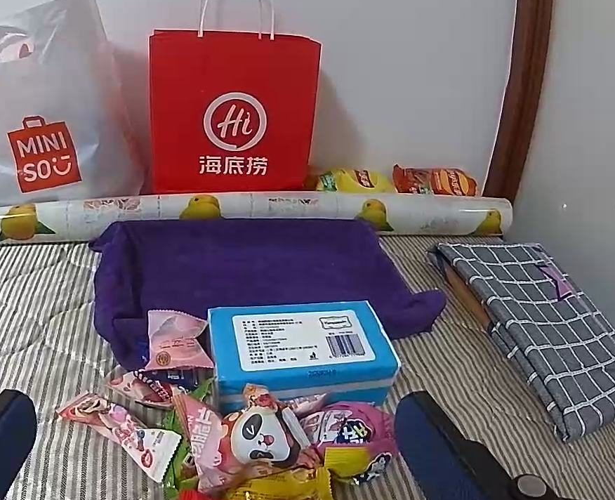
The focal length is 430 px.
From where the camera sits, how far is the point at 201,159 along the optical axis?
22.72 inches

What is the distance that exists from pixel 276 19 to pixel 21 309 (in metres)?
0.56

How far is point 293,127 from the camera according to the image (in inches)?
23.16

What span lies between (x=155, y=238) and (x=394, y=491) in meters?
0.41

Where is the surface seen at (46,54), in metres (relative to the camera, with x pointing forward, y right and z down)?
(0.394, -0.287, -0.234)

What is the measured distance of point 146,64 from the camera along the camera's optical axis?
23.11 inches

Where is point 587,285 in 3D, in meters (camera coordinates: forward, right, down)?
(0.687, 0.537, 0.056)

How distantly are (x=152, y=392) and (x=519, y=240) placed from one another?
0.81 metres

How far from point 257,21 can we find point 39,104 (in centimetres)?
35.4

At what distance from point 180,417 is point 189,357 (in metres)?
0.07

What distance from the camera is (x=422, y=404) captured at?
105mm

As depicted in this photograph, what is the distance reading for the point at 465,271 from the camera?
54.6 centimetres

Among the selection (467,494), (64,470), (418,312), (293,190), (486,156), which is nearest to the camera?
(467,494)

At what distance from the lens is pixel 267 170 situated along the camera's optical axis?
613mm

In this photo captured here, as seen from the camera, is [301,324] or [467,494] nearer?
[467,494]

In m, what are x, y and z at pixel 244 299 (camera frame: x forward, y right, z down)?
(0.480, -0.070, 0.056)

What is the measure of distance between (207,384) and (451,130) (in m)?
0.71

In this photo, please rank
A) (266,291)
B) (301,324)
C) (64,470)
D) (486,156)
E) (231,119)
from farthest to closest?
1. (486,156)
2. (231,119)
3. (266,291)
4. (301,324)
5. (64,470)

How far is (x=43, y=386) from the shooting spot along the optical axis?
32.3cm

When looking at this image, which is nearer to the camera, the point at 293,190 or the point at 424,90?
the point at 293,190

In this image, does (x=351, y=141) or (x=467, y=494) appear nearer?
(x=467, y=494)

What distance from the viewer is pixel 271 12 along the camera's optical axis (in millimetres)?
606

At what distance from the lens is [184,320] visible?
35.8cm
